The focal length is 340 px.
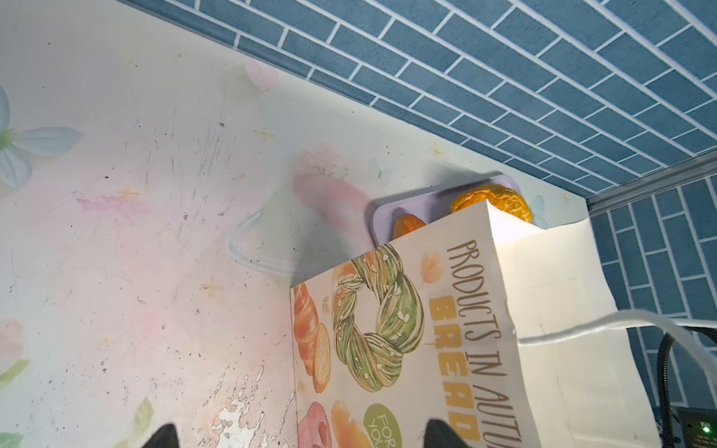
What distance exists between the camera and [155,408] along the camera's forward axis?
0.975 ft

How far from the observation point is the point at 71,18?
371 mm

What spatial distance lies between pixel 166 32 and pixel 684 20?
0.704 metres

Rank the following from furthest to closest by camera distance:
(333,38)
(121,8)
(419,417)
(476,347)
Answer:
(333,38), (121,8), (419,417), (476,347)

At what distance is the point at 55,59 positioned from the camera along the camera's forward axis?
1.136 feet

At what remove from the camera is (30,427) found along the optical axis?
0.792 ft

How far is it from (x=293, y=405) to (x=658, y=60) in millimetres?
707

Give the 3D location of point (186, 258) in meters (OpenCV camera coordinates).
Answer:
(-0.199, 0.037, 0.357)

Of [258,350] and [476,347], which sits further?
[258,350]

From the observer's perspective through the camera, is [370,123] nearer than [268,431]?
No

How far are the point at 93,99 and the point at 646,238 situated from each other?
3.523 feet

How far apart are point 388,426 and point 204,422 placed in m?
0.199

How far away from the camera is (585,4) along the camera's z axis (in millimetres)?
514

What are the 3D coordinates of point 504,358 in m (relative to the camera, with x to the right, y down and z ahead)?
(0.073, 0.065, 0.185)

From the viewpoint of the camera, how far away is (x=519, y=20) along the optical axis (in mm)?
526

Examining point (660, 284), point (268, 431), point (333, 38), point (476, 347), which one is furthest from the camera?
point (660, 284)

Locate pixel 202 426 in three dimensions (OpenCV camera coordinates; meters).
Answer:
(-0.160, 0.194, 0.315)

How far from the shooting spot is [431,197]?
2.049 feet

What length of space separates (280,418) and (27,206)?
0.338 meters

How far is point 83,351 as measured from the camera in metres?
0.278

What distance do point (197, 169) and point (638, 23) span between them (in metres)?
0.627

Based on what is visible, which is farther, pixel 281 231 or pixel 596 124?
pixel 596 124

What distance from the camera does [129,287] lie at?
316mm
